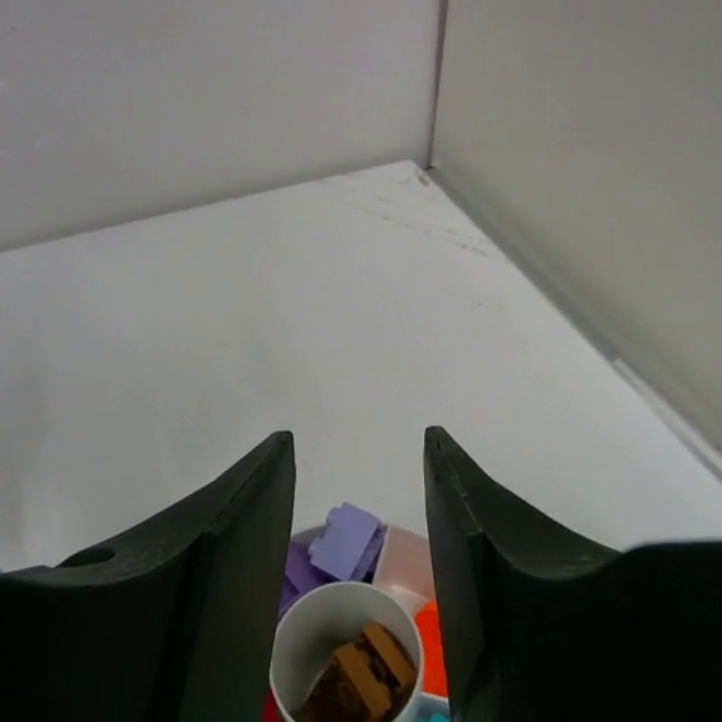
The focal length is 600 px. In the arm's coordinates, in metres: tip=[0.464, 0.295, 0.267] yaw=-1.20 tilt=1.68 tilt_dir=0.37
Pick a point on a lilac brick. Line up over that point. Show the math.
Lilac brick: pixel (349, 548)
Spot straight below the gripper: (373, 668)
Gap right in the picture ≈ -0.009 m
Gap up in the picture ≈ 0.040 m
Picture right, in the arm's axes = (cos(yaw), sin(yaw)) = (cos(-1.20), sin(-1.20)) = (0.362, -0.932)
Picture up, in the arm's axes = (-sin(yaw), cos(yaw)) = (0.932, 0.362)
Move = gap right × picture right + gap up × picture up = -0.009 × (0.362, -0.932) + 0.040 × (0.932, 0.362) = (0.034, 0.023) m
Target = tip + move = (0.464, 0.295) + (0.034, 0.023) = (0.498, 0.318) m
Distance to move = √(0.034² + 0.023²) = 0.041 m
Already lined up (within 0.02 m)? 0.041 ≥ 0.02, so no
